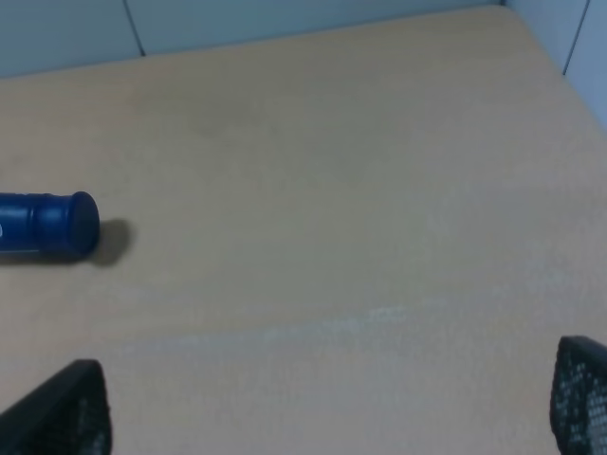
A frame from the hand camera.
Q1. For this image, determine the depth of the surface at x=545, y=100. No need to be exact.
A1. 0.59 metres.

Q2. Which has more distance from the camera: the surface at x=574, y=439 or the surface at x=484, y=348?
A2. The surface at x=484, y=348.

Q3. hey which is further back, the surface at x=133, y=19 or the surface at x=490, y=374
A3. The surface at x=133, y=19.

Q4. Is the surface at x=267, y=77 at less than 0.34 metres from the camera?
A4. No.

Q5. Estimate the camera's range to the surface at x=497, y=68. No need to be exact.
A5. 0.64 metres.

